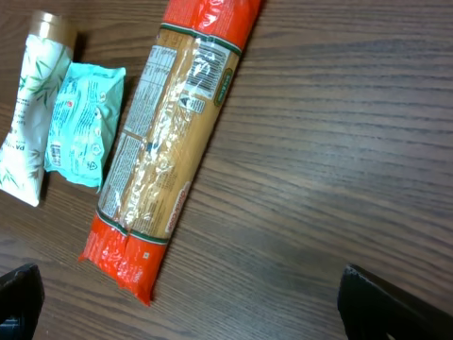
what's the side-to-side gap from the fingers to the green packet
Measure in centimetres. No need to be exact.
11 cm left
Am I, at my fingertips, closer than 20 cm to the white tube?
nope
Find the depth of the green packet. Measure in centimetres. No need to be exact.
32 cm
